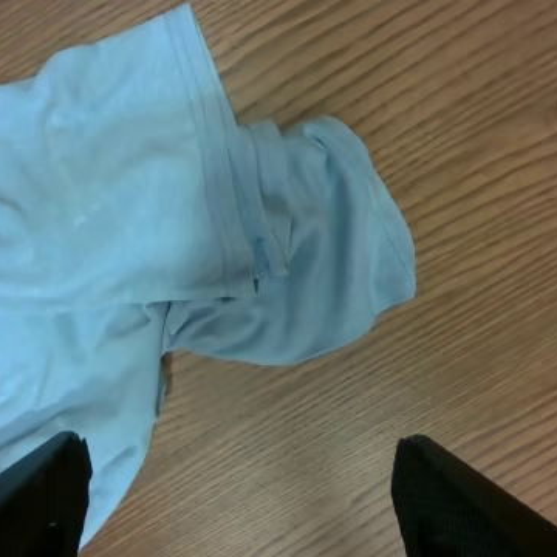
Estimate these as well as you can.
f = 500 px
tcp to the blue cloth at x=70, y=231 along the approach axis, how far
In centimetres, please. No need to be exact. 21 centimetres
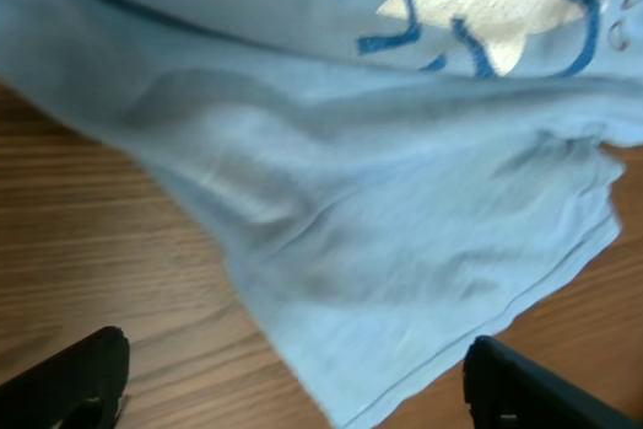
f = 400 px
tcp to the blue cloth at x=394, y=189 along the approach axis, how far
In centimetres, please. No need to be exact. 9 centimetres
